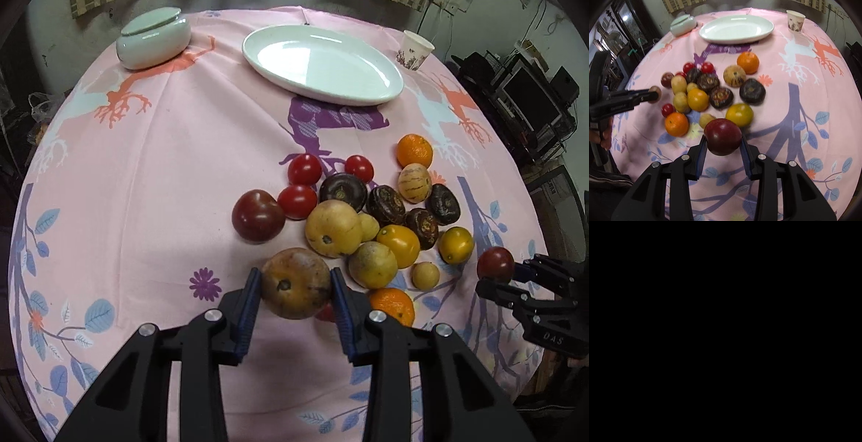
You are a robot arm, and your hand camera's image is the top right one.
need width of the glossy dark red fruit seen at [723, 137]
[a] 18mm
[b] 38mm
[b] 38mm

